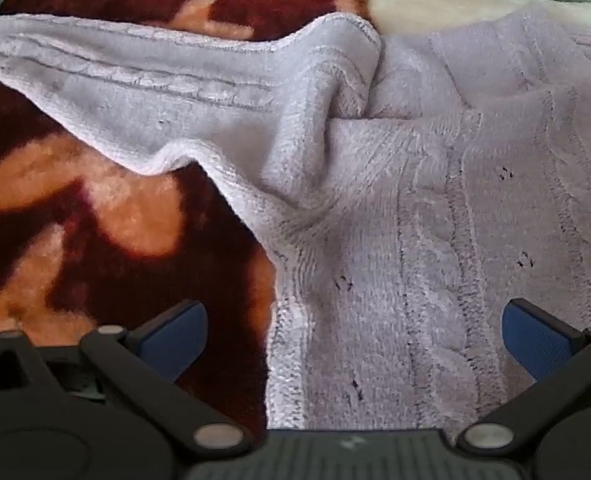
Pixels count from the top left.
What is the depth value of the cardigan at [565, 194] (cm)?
18.9 centimeters
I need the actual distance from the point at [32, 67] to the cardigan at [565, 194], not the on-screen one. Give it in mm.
344 millimeters
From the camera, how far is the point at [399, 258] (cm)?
18.4 centimeters
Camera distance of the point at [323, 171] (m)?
0.196 meters
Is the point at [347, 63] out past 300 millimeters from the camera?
Nope
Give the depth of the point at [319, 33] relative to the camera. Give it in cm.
24.3 centimeters
